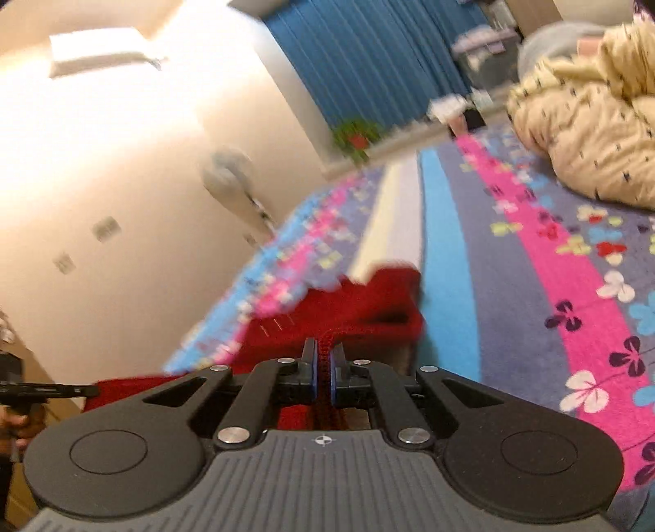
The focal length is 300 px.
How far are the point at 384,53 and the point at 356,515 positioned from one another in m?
2.95

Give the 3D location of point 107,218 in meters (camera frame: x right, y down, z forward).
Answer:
(-1.312, -0.339, 1.504)

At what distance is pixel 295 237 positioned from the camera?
136.3 cm

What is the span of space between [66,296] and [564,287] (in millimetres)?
1938

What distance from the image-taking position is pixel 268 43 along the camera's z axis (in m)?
2.17

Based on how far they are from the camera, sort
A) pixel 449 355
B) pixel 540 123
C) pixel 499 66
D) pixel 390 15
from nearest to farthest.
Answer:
pixel 449 355
pixel 540 123
pixel 499 66
pixel 390 15

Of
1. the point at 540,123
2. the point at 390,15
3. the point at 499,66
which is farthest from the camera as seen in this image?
the point at 390,15

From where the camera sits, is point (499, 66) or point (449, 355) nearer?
point (449, 355)

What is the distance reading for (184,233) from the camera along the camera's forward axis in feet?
6.58

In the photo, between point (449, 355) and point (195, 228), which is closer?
point (449, 355)

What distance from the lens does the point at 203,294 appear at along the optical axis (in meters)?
2.02

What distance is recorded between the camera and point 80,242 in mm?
1332

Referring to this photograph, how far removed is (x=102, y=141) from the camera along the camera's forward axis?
151.5 centimetres

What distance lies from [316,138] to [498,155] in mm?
1688

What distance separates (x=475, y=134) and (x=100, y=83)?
8.461 feet

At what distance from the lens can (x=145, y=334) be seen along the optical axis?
5.180ft

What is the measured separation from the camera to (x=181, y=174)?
2.08m

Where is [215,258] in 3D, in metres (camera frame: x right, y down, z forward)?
(-0.809, -0.121, 2.217)

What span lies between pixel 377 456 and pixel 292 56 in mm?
3184

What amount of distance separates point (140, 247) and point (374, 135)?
1927 mm

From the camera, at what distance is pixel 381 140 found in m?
2.32

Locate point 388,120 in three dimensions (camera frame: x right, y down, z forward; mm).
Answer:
(596, -1408, 2531)

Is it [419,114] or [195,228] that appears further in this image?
[419,114]
